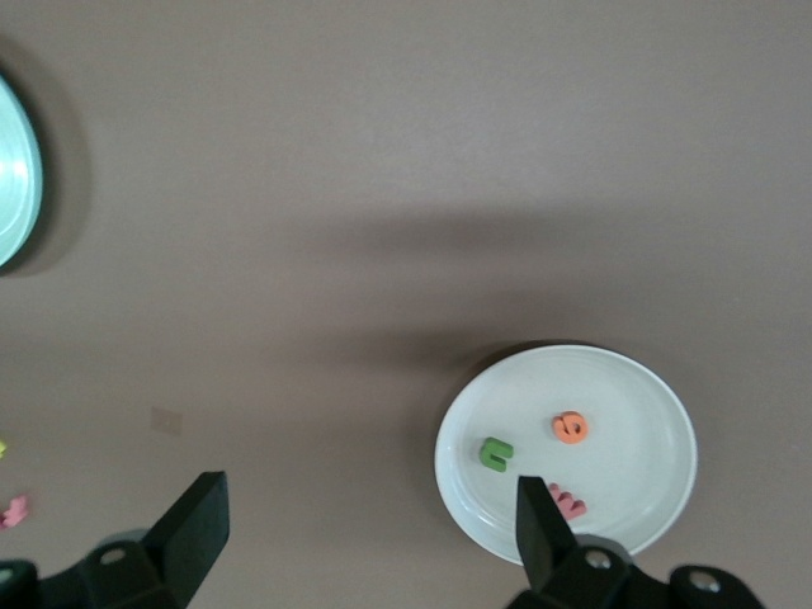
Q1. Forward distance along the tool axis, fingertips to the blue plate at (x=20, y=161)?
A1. 24.7cm

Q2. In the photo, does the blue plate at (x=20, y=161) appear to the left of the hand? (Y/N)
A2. Y

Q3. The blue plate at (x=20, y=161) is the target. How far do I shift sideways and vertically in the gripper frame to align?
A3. left 29.8cm, up 14.8cm

